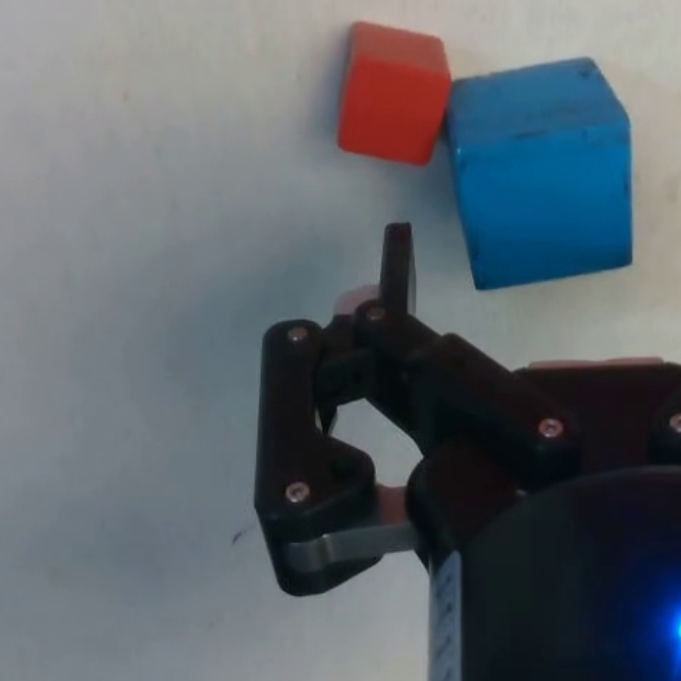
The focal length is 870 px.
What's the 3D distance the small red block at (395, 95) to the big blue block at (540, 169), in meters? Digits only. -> 0.047
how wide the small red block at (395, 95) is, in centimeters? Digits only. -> 3.0
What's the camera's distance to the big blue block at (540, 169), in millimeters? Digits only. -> 250
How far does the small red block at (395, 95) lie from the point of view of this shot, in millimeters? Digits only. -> 254
